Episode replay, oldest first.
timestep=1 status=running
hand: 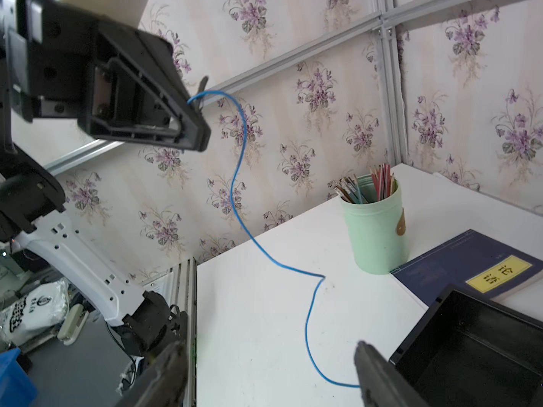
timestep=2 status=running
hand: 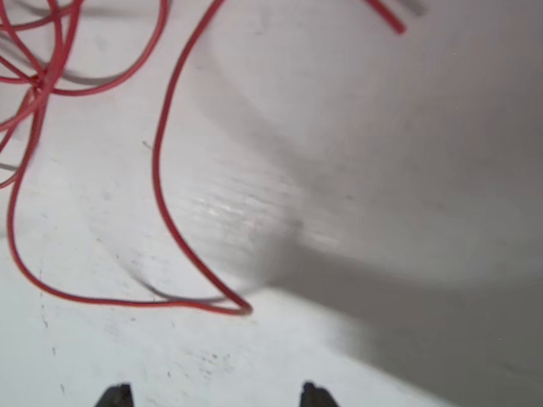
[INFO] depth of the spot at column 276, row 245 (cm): 11.4
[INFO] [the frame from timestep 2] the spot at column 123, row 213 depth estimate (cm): 13.2
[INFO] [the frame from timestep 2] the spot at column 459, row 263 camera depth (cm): 9.7
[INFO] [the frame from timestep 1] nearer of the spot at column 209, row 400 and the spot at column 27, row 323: spot at column 209, row 400
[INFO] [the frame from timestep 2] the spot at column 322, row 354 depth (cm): 12.0
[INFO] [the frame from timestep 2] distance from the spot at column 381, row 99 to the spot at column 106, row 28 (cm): 7.6
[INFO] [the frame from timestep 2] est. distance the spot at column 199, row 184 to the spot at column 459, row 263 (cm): 6.4
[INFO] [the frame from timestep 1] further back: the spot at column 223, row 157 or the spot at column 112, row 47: spot at column 223, row 157
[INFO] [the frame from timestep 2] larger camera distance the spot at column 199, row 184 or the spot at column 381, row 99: spot at column 199, row 184
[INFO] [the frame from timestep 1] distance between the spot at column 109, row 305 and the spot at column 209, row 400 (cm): 22.5
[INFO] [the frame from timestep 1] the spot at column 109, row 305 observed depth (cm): 41.5
